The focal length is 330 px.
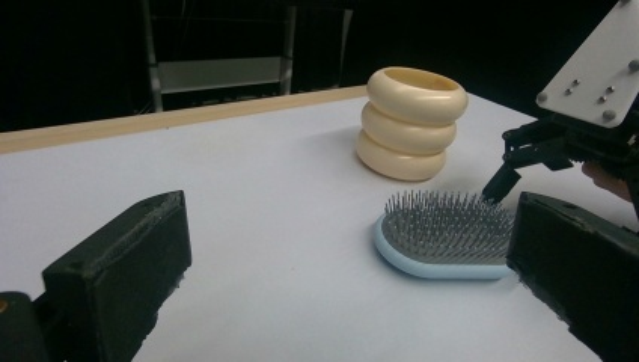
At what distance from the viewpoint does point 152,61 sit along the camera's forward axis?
143.7 centimetres

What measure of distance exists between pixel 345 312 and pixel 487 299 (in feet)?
0.354

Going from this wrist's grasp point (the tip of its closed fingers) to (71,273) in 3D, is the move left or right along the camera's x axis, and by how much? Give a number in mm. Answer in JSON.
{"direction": "left", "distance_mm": 49}

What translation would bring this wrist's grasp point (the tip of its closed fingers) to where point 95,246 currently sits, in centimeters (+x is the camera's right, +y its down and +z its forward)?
(-5.0, 0.5, -5.4)

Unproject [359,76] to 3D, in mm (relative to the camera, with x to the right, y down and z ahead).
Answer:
(204, -540, 1682)

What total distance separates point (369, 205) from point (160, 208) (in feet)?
0.819

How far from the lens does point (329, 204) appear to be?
30.2 centimetres

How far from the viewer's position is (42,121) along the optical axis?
4.083ft

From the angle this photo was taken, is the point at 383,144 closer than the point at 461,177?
Yes

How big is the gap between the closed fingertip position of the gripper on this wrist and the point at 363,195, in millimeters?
211

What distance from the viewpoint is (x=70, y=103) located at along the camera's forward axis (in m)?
1.240

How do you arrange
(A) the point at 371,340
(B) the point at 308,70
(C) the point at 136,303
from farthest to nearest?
(B) the point at 308,70 > (A) the point at 371,340 > (C) the point at 136,303

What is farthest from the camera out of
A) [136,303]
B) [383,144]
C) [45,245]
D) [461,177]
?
[461,177]

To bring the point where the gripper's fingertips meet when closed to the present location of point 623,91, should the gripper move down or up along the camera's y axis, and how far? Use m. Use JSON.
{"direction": "up", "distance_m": 0.064}

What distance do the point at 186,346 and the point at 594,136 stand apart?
312 millimetres

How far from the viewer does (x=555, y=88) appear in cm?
23.6

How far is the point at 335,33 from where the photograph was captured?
7.538 feet

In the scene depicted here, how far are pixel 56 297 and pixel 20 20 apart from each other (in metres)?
1.459

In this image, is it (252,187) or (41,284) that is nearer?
(41,284)

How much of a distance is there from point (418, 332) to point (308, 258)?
0.291ft

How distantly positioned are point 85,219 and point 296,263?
0.535ft

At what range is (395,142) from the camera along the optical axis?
326 millimetres

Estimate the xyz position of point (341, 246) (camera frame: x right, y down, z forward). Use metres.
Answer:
(0.017, 0.052, 0.260)

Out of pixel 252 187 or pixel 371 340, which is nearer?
pixel 371 340

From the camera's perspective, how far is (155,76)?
1475 millimetres

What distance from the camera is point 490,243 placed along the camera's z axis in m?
0.241

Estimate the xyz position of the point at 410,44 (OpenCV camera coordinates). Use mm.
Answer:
(354, -532, 1270)
